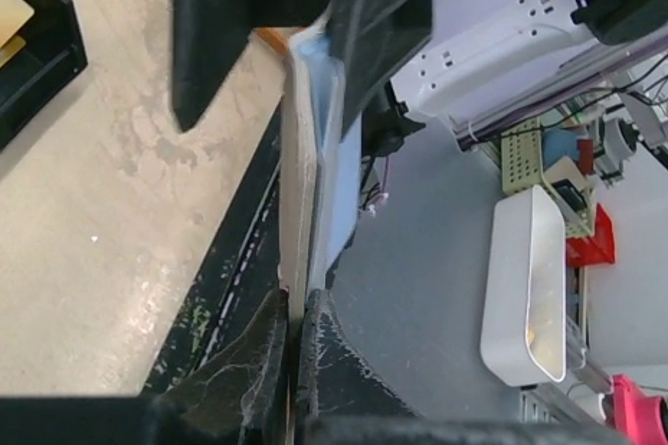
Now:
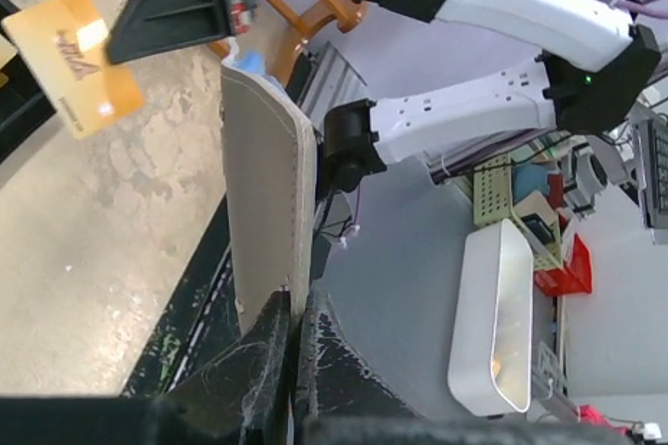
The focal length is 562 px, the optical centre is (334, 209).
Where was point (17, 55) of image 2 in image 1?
[34, 17]
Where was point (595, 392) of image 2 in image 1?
[623, 362]
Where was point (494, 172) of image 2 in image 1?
[522, 137]
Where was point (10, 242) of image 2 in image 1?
[35, 212]
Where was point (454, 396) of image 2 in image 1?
[487, 366]
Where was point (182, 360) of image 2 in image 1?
[213, 332]
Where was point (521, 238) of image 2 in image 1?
[552, 205]
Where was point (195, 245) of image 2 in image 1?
[222, 214]
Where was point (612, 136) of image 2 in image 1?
[648, 95]
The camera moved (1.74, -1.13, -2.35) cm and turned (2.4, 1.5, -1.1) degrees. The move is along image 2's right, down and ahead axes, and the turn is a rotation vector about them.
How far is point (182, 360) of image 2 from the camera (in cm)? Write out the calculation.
Same point in image 1: (213, 332)
Lens distortion: small
Without the rotation = (213, 332) rotated by (-2.4, -1.5, 1.1) degrees = (194, 355)
Parallax in x = 194 - 182 = 12 px
Pixels from centre = 194 - 334 = -140 px
Depth = (focal length * move right - pixels from centre * move ahead) / parallax = (562 * 1.74 - (-140) * (-2.35)) / 12 = (977.88 - 329) / 12 = 648.88 / 12 = 54.1 cm
